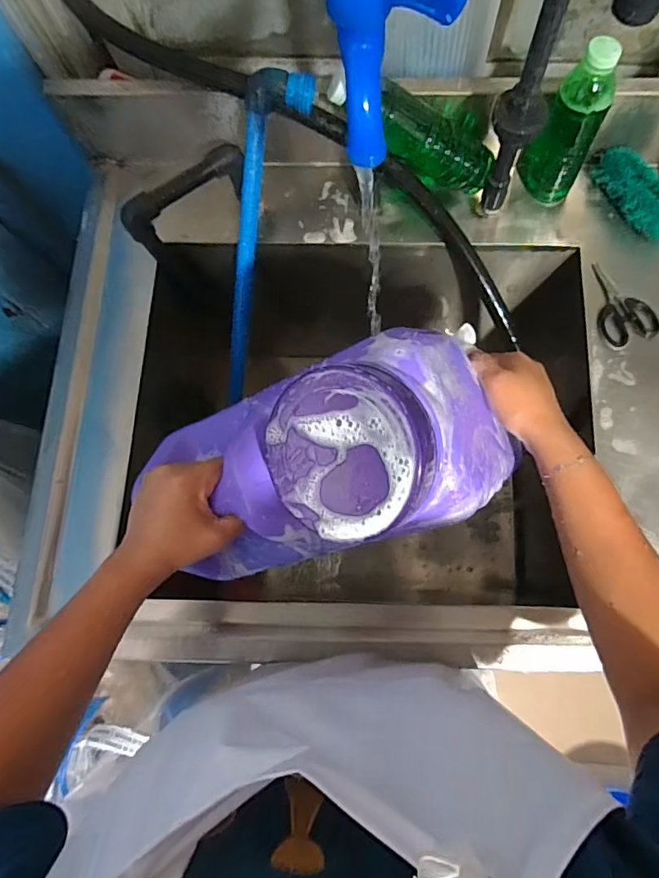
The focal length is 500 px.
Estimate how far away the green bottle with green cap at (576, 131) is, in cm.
54.5
